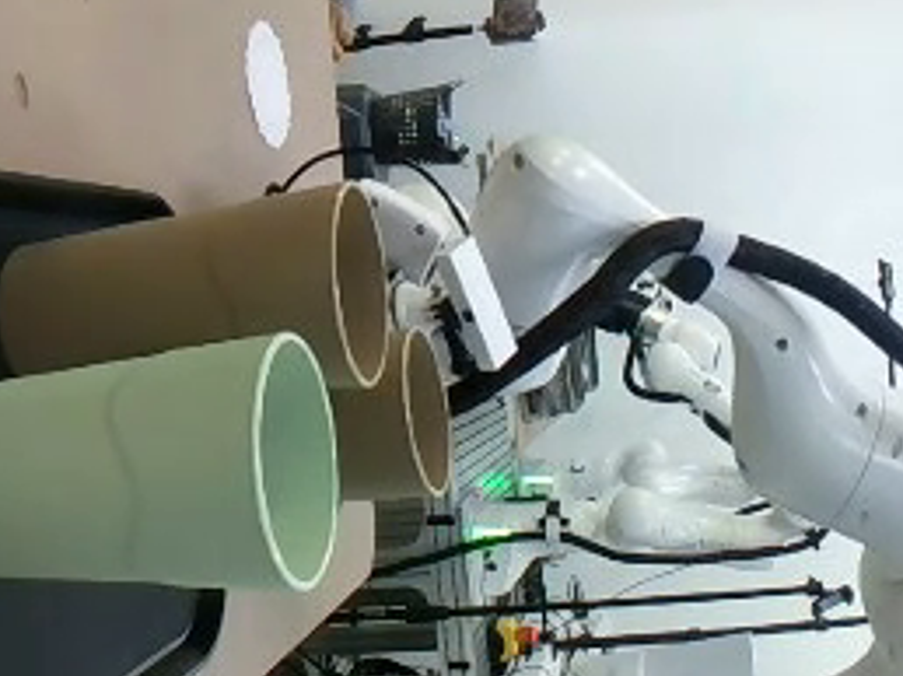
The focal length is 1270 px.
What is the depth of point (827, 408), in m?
0.817
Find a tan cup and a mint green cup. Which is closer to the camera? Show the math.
Tan cup: at (267, 264), depth ≈ 49.4 cm
Mint green cup: at (183, 464), depth ≈ 38.5 cm
Depths: 38.5 < 49.4
Closer: mint green cup
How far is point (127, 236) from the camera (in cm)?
52.0
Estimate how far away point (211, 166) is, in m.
0.804
